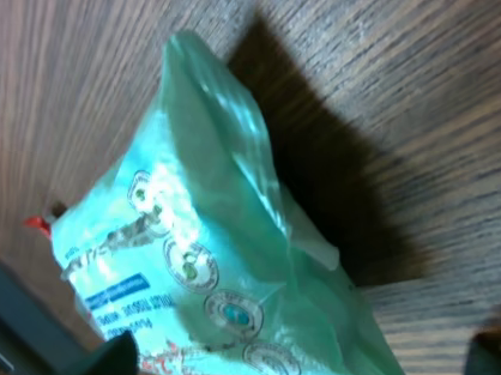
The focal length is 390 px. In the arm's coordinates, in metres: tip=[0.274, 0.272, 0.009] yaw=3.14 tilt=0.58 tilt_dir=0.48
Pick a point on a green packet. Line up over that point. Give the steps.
Green packet: at (198, 259)
Where the gripper would land: (301, 354)
Gap right in the picture: about -0.022 m
Gap up in the picture: about 0.026 m
Picture right, in the arm's axes = (cos(yaw), sin(yaw)) = (cos(3.14), sin(3.14)) = (-1.000, 0.002)
Picture up, in the arm's axes = (-sin(yaw), cos(yaw)) = (-0.002, -1.000)
Move = gap right * picture right + gap up * picture up = -0.022 * (-1.000, 0.002) + 0.026 * (-0.002, -1.000) = (0.022, -0.026) m
Goal = tip + move = (0.274, 0.272) + (0.022, -0.026) = (0.296, 0.246) m
Distance to move = sqrt(0.022^2 + (-0.026)^2) = 0.034 m
Lined up already (within 0.02 m)? 0.034 >= 0.02, so no
